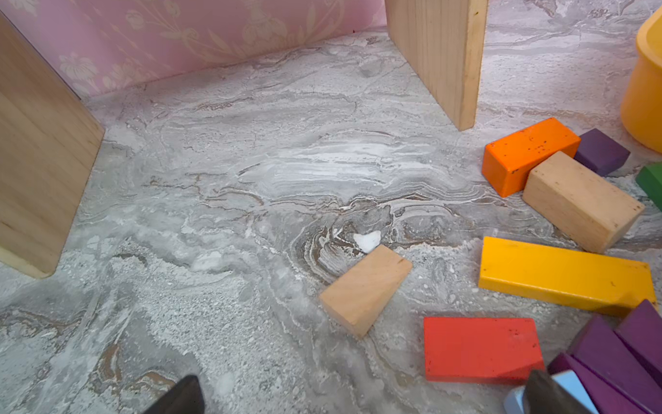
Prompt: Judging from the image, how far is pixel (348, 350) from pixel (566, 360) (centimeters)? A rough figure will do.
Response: Roughly 12 centimeters.

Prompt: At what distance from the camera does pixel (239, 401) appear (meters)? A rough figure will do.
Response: Roughly 0.20 meters.

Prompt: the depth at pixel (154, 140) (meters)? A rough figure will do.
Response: Roughly 0.40 meters.

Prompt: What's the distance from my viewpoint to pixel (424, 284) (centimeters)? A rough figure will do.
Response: Roughly 21 centimeters.

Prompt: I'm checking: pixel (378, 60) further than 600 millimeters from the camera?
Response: No.

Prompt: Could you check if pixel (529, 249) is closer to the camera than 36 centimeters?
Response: Yes.

